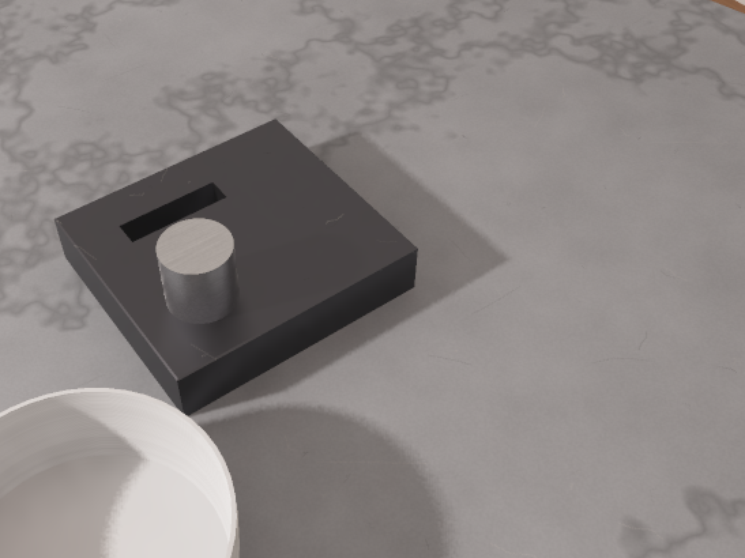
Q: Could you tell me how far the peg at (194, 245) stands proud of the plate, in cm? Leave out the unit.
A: 2.0
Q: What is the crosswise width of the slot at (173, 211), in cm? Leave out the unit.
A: 0.8
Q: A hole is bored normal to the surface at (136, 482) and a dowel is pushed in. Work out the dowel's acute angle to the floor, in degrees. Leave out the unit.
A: 90
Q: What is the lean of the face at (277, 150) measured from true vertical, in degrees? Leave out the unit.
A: 90
